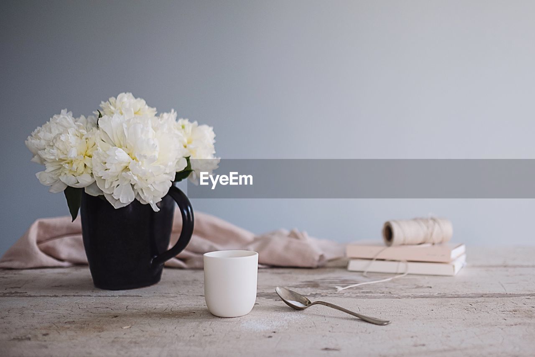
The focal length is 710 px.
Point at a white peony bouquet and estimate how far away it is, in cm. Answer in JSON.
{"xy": [120, 152], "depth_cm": 97.2}
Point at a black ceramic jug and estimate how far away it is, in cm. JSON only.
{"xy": [131, 240], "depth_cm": 106.3}
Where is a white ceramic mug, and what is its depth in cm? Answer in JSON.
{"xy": [230, 282], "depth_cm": 90.6}
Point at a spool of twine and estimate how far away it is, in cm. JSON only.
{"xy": [416, 231], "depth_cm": 124.3}
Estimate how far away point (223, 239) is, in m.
1.43
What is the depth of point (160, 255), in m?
1.10
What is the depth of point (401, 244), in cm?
124.2
